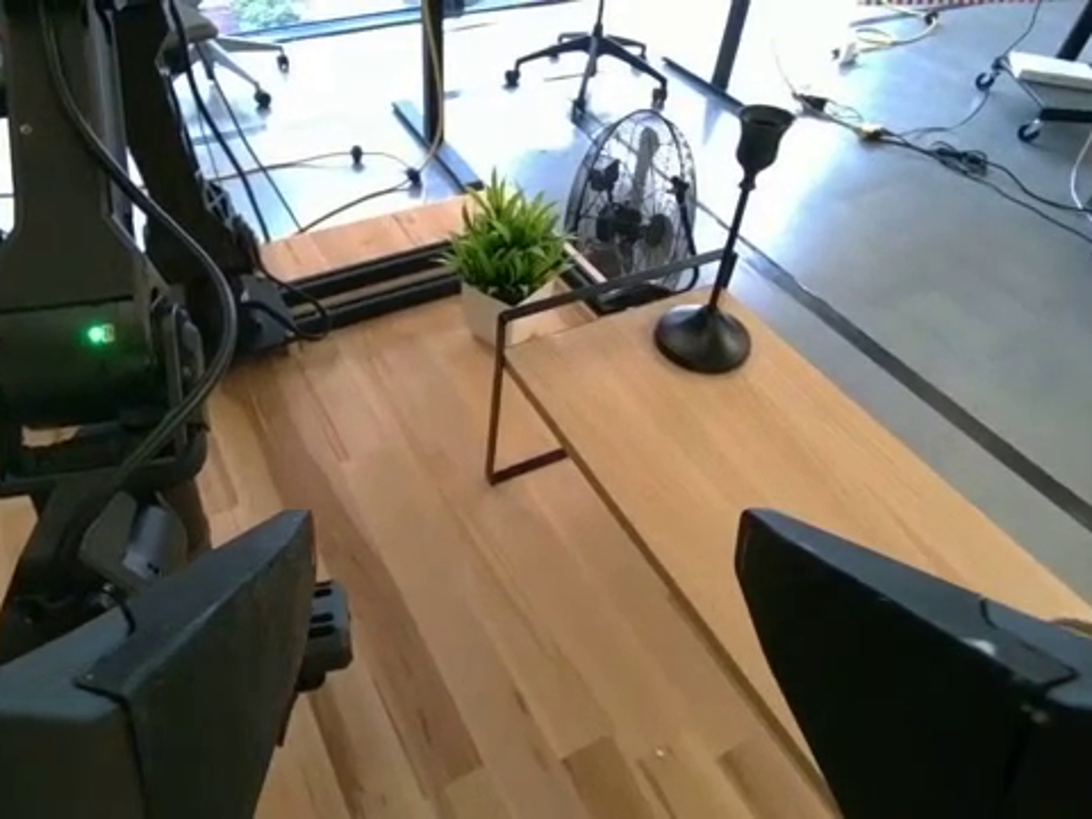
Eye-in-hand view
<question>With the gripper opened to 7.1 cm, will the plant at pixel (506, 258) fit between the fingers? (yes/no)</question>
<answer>no</answer>
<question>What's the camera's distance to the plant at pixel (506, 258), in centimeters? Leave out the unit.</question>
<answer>66</answer>
